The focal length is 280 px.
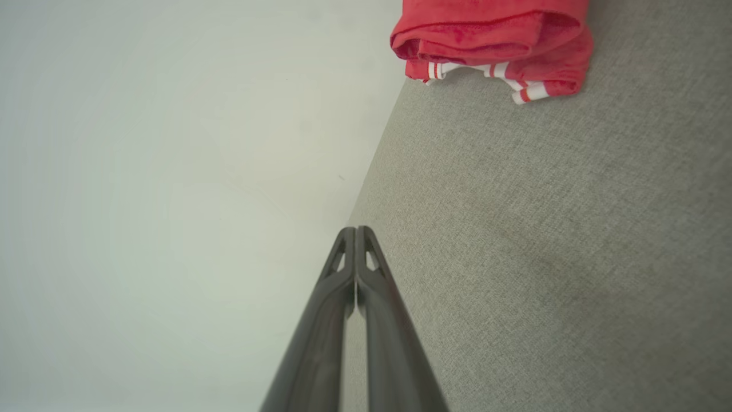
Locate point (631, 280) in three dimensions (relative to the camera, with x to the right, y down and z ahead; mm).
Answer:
(114, 23, 115)

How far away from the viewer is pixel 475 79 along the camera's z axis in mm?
244

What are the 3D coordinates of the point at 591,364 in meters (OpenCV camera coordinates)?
(0.101, 0.062, 0.121)

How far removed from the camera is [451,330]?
0.20 metres

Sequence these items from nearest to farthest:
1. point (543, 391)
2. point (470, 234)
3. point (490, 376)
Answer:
1. point (543, 391)
2. point (490, 376)
3. point (470, 234)

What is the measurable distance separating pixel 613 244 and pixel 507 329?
7.0 centimetres

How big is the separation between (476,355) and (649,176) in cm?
13.0

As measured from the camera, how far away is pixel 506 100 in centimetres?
20.3

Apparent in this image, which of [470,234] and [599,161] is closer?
[599,161]

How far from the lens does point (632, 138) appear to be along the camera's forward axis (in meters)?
0.12

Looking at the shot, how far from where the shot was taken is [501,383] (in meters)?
0.16

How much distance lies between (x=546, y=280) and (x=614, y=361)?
4.5 centimetres

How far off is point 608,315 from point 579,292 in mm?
15

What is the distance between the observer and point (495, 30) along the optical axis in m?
0.16

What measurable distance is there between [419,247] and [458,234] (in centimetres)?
5.1

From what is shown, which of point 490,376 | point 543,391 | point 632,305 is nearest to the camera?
point 632,305

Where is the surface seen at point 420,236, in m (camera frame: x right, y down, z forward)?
(0.050, 0.009, 0.261)

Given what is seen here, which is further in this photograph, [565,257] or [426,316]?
[426,316]

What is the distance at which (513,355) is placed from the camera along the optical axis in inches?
6.06

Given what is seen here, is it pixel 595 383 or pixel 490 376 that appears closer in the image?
pixel 595 383

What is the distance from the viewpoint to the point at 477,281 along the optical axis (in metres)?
0.19

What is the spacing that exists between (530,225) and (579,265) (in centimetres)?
3.5

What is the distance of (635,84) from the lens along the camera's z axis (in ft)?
0.42
